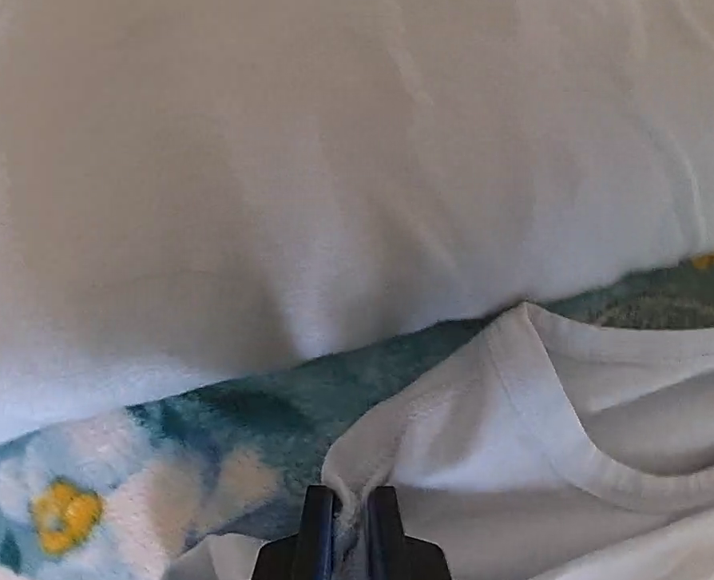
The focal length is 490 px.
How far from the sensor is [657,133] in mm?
117

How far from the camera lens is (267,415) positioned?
119 mm

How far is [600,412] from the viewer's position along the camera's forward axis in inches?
4.90

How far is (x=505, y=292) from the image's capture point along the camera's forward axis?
0.123 m

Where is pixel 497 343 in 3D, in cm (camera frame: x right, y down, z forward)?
(3.5, 1.3, 11.8)

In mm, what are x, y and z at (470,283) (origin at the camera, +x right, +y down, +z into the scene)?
(28, -2, 118)

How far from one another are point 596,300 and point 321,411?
0.085m

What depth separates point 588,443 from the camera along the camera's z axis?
117 mm

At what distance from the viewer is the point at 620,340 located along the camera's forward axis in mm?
125

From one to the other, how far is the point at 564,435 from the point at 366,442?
0.053 m

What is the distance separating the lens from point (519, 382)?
11.6 centimetres

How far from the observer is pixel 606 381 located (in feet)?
0.409

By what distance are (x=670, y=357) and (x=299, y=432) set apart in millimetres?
113

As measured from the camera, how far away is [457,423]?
11.4 centimetres

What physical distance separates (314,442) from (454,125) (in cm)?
8.3

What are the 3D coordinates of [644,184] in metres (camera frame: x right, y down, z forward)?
(0.081, -0.032, 0.121)

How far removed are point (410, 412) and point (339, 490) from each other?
25 mm

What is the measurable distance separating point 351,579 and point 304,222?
83 millimetres
